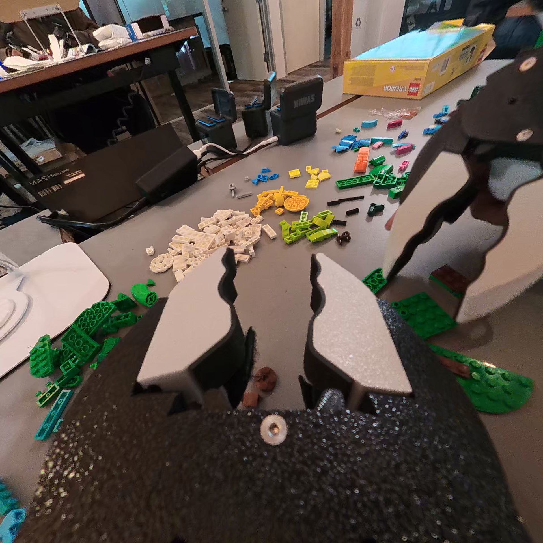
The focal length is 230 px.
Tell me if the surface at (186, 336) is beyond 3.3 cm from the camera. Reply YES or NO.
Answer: YES
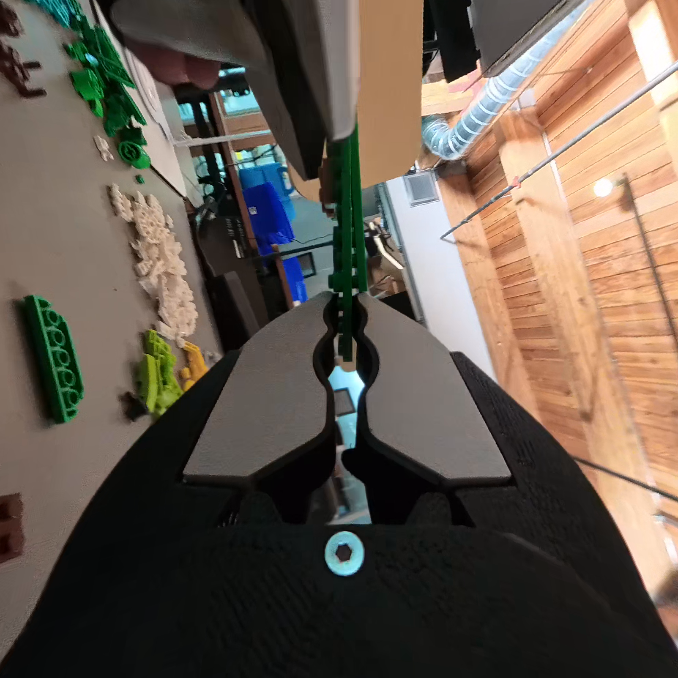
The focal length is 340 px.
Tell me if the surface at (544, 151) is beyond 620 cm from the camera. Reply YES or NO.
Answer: NO
